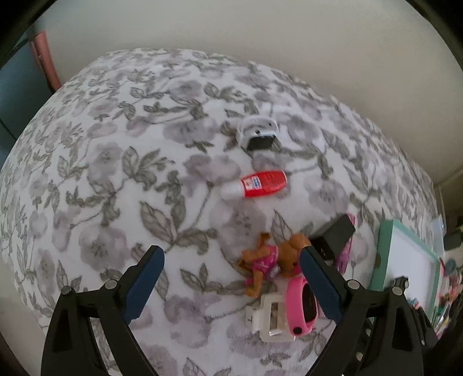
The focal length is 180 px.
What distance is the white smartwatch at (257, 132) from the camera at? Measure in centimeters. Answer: 20.6cm.
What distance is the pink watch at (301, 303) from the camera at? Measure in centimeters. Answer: 12.3cm.
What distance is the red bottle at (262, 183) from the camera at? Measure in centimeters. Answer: 19.3cm.
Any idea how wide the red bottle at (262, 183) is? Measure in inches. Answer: 1.0in.
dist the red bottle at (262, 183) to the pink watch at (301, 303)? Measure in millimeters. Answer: 129mm.
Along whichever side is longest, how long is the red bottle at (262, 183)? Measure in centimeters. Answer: 7.7cm.
